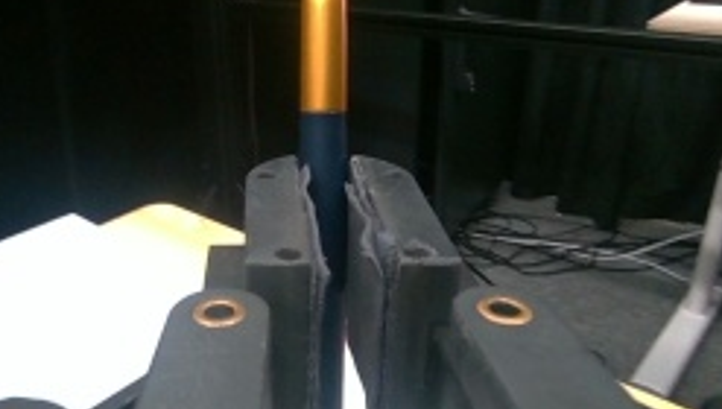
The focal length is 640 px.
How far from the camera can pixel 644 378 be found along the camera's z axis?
1.391m

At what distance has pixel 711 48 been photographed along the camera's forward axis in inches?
35.27

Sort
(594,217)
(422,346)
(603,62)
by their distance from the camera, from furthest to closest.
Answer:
1. (594,217)
2. (603,62)
3. (422,346)

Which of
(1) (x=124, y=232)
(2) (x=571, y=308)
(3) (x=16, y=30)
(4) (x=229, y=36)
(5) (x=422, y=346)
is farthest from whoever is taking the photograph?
(2) (x=571, y=308)

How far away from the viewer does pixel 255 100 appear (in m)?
1.502

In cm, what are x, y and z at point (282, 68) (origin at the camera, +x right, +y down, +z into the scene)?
(-18.5, -31.6, 145.4)

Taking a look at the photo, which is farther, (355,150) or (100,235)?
(355,150)

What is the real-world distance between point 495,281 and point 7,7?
4.420ft

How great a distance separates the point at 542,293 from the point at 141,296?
56.18 inches

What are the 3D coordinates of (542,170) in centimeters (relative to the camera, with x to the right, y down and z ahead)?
(57.2, -11.1, 214.3)

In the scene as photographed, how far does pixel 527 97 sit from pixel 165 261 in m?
1.706

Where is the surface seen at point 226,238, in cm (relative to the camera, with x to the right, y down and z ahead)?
(-12.3, 3.1, 57.1)

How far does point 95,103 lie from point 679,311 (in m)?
1.449

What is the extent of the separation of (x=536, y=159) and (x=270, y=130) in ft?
3.184

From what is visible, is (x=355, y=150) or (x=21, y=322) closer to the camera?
(x=21, y=322)

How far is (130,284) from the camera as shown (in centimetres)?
46.4

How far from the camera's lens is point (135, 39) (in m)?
1.430

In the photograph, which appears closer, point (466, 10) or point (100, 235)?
point (100, 235)

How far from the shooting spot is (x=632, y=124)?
1.930m

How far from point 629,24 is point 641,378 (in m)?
0.974

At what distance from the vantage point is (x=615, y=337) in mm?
1574

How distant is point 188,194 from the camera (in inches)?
67.56

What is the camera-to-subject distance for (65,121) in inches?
52.81
